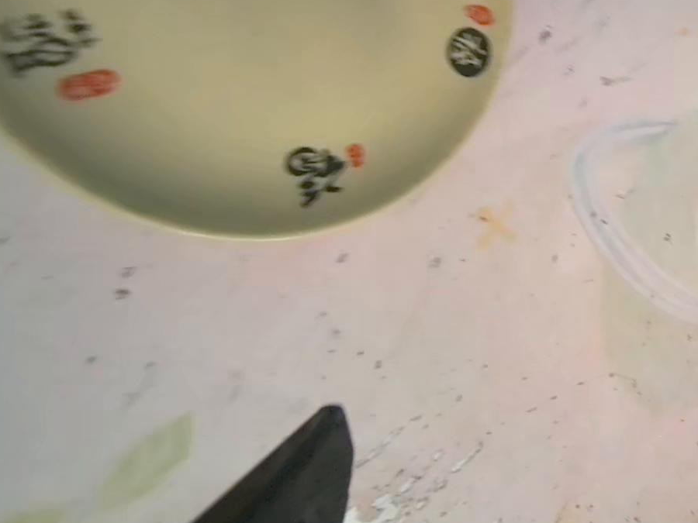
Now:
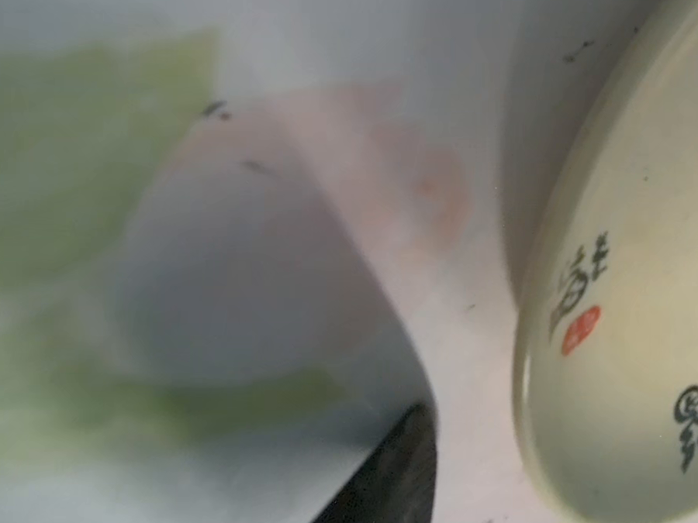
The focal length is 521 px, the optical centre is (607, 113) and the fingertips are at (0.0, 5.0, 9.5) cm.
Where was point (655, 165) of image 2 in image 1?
out of view
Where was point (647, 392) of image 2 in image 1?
[236, 151]
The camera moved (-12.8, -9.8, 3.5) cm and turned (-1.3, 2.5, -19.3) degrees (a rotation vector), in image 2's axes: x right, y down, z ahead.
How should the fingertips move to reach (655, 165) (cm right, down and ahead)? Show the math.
Match in image 1: out of view, so can't triangulate
Depth ≈ 9.9 cm
Right of the camera = (x - centre x) · depth / focal length = (655 - 607) · 9.9 / 521 = 0.9 cm
Down from the camera = (y - centre y) · depth / focal length = (165 - 113) · 9.9 / 521 = 1.0 cm
Offset = (right, down, depth) - fingertips = (0.9, 1.0, 9.9) - (0.0, 5.0, 9.5) = (0.9, -4.0, 0.4) cm
Would closing now pinch that exact spot? no
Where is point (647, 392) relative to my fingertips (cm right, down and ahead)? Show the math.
Match in image 1: (236, 151)
Lens distortion: small
Without the rotation = (236, 151) rotated by (1.3, -2.5, 19.3) degrees = (211, 8)
Disparity in x = 211 - 647 = -436 px
Pixels from centre = 211 - 607 = -396 px
Depth = (focal length · move right - pixels from centre · move ahead) / disparity = (521 · (-12.8) - (-396) · 3.5) / (-436) = (-6668.8 - (-1386)) / (-436) = -5282.8 / (-436) = 12.1 cm
Right of the camera ≈ 0.9 cm
Down from the camera ≈ 6.0 cm
Offset = (right, down, depth) - fingertips = (0.9, 6.0, 12.1) - (0.0, 5.0, 9.5) = (0.9, 1.0, 2.6) cm
Would closing now pinch that exact spot? no
